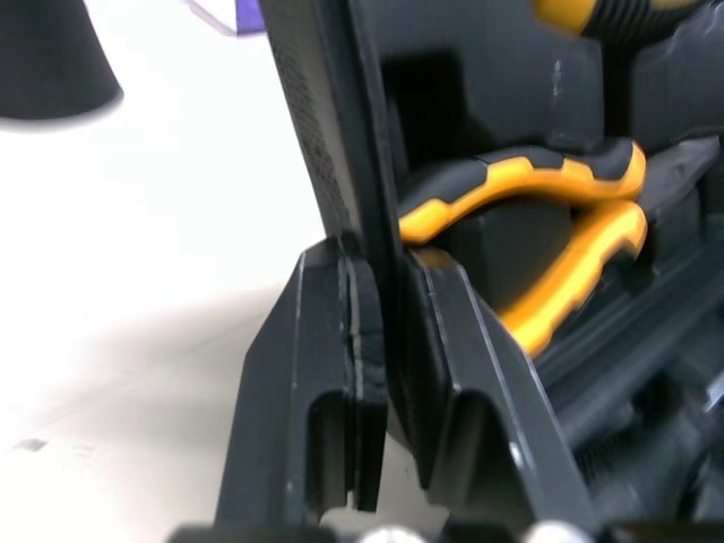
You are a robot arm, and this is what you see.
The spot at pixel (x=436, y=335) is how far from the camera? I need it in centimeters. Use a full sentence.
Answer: The spot at pixel (x=436, y=335) is at a depth of 6.3 centimeters.
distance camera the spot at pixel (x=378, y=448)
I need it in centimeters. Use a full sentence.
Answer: The spot at pixel (x=378, y=448) is at a depth of 6.0 centimeters.
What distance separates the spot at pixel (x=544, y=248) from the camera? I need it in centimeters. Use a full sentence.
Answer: The range from the camera to the spot at pixel (x=544, y=248) is 10.3 centimeters.
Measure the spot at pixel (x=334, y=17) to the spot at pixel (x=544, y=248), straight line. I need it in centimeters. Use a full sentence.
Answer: The distance of the spot at pixel (x=334, y=17) from the spot at pixel (x=544, y=248) is about 6.9 centimeters.
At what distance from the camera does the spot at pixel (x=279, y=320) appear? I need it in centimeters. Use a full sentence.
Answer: The camera is separated from the spot at pixel (x=279, y=320) by 6.6 centimeters.
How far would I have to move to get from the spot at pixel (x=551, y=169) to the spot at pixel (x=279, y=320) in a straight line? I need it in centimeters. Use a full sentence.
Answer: The spot at pixel (x=551, y=169) and the spot at pixel (x=279, y=320) are 6.9 centimeters apart.
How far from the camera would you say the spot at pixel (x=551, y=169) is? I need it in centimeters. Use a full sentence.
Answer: Looking through the camera, the spot at pixel (x=551, y=169) is about 9.7 centimeters away.
